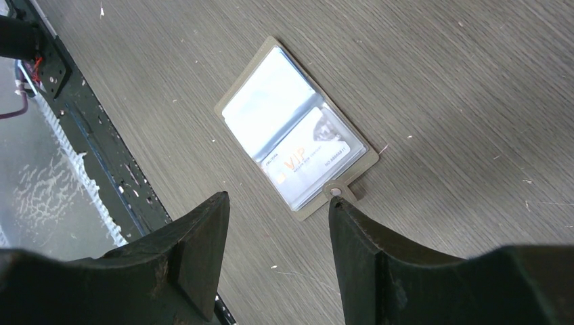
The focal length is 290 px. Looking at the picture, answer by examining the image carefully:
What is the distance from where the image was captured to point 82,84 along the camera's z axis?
45.3 cm

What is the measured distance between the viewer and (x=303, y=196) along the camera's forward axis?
28.2cm

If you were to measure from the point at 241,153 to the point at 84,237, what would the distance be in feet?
1.183

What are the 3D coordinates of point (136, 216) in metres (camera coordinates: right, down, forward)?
(-0.214, 0.073, 0.424)

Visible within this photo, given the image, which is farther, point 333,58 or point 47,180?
point 47,180

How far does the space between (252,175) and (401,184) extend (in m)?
0.153

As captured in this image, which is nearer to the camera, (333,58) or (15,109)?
(333,58)

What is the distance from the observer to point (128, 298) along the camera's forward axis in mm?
54

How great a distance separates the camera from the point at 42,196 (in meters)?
0.544

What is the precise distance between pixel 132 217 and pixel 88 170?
121 millimetres

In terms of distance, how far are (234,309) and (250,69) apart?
0.280 metres

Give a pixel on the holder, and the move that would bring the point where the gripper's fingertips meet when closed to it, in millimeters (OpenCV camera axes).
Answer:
(294, 125), offset (14, -57, 132)

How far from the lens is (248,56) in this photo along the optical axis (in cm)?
30.8

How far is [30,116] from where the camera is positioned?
53.4 cm

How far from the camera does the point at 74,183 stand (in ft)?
1.593

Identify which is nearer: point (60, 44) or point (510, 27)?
point (510, 27)

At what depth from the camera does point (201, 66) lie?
1.111ft

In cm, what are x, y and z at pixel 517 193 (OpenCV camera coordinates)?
(17.2, 2.0, 21.3)

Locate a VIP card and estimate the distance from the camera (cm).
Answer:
(307, 159), 27.7 cm
